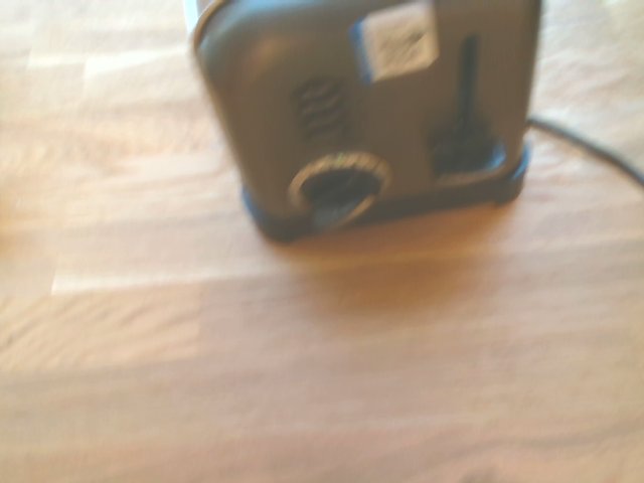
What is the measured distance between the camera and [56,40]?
0.446 metres

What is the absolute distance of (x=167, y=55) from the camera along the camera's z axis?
42.8cm

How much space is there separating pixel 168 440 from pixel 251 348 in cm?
6.3

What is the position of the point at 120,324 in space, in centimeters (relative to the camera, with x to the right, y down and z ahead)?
(-11.7, 5.1, 35.3)

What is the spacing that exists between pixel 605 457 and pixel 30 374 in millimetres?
304

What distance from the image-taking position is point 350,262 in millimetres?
352

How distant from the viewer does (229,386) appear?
33.0 cm

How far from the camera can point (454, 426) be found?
0.311 metres

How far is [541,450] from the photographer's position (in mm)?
303

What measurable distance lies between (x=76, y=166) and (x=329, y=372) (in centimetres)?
21.6

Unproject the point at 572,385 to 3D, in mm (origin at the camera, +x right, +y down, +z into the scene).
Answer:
(126, 76, 313)

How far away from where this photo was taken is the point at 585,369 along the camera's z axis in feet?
1.035

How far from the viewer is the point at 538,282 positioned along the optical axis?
0.337 metres

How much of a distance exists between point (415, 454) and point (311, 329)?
0.275 ft

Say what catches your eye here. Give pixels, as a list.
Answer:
- lever [463,146]
- toaster [362,112]
- knob [338,186]
